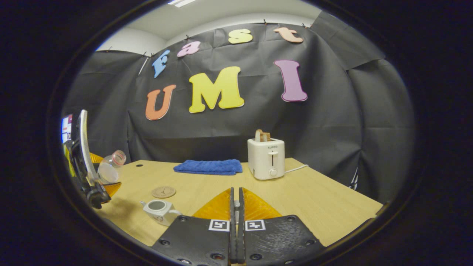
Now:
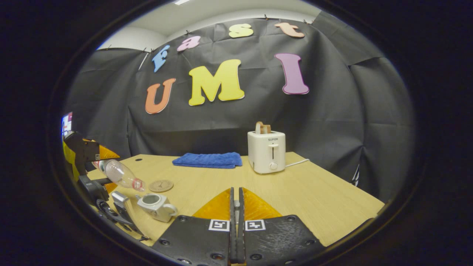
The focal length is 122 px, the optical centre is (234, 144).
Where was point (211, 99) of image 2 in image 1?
[211, 106]
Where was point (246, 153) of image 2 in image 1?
[246, 160]
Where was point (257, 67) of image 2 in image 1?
[256, 74]
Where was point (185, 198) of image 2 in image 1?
[188, 204]
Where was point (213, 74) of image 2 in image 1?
[213, 82]
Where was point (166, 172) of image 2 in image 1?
[167, 179]
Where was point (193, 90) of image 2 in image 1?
[193, 97]
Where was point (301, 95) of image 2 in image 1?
[300, 102]
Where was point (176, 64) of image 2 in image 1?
[177, 70]
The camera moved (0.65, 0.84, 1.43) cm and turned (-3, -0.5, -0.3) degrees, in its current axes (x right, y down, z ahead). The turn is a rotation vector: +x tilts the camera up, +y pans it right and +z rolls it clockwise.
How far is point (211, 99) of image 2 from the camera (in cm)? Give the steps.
In image 1: (211, 106)
Lens distortion: too large to triangulate
Estimated depth ≈ 69.6 cm
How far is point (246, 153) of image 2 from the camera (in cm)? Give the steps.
In image 1: (246, 160)
Lens distortion: small
Without the rotation = (246, 160) rotated by (3, 0.5, 0.3) degrees = (247, 154)
Disparity in x = 247 - 246 = 1 px, too small to triangulate
Estimated depth ≈ 74.2 cm
